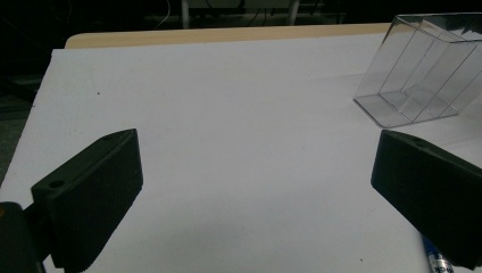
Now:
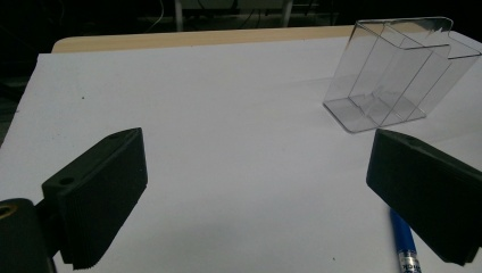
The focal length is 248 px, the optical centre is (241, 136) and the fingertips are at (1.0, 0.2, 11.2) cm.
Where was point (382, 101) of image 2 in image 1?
[414, 98]
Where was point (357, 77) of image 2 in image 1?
[389, 74]
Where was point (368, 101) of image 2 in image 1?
[401, 98]
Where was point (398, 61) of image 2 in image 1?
[434, 58]
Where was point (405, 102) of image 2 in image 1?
[437, 100]
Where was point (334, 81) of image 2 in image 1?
[366, 77]
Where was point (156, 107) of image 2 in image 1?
[171, 103]
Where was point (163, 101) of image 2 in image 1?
[178, 97]
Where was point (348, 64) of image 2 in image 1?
[381, 60]
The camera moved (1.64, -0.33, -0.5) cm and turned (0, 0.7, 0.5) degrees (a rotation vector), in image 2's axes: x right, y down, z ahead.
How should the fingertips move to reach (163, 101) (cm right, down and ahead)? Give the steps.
In image 1: (178, 97)
Lens distortion: small, but the shift is too small to rely on once the turn is undone
Depth ≈ 28.1 cm
Right of the camera = (x - centre x) * depth / focal length = (163 - 241) * 28.1 / 248 = -8.8 cm
Down from the camera = (y - centre y) * depth / focal length = (101 - 136) * 28.1 / 248 = -4.0 cm
From the fingertips = (right, down, depth) - fingertips = (-8.8, -4.0, 28.1) - (1.0, 0.2, 11.2) = (-9.8, -4.2, 16.9) cm
Between the fingers? no
